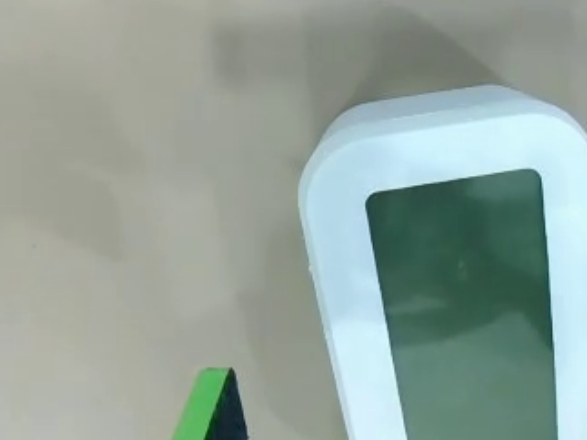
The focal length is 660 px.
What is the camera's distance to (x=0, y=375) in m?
0.226

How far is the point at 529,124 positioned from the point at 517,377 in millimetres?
65

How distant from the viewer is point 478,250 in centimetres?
14.9

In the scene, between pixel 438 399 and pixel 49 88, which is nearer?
pixel 438 399

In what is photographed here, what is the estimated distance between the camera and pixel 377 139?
14.3cm

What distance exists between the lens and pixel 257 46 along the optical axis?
0.183 meters

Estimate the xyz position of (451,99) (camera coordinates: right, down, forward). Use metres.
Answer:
(0.040, -0.031, 0.164)

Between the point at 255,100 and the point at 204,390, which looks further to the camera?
the point at 255,100

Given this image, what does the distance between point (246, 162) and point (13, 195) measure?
7.9 centimetres

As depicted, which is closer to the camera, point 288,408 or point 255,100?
point 255,100

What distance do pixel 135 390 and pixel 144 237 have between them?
5.7 cm

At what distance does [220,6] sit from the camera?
0.593 ft

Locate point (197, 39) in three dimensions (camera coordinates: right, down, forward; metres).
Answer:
(-0.029, -0.051, 0.184)

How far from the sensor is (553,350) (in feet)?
0.509

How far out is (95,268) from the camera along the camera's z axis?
0.209m

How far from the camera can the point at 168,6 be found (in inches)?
7.15

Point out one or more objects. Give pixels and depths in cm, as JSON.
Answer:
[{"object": "clock", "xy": [453, 320], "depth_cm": 15.5}]

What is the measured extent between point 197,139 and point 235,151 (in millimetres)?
12
